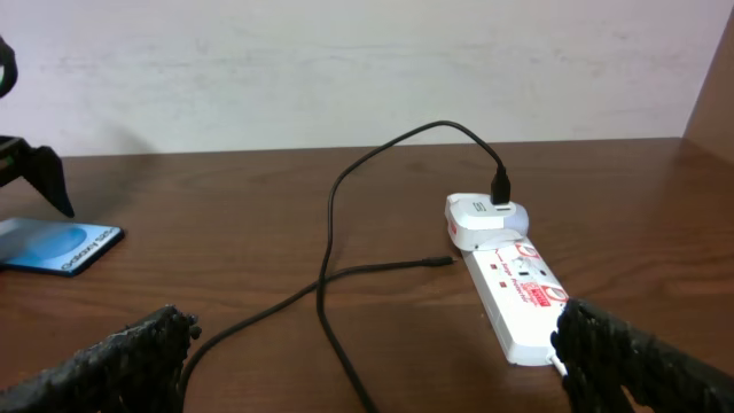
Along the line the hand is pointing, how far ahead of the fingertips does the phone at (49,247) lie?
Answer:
0.259 m
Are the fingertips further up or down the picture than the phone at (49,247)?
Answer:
down
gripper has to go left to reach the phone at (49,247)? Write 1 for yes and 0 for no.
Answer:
1
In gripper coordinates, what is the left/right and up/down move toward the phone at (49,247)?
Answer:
0.331 m left, then 0.130 m down
